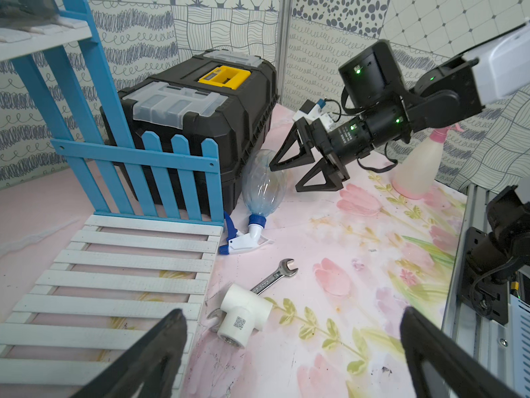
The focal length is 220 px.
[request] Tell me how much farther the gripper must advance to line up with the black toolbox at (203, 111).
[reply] 10.9 in
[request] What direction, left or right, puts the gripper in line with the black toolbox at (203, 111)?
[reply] left
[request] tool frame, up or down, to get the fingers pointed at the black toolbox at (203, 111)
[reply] up
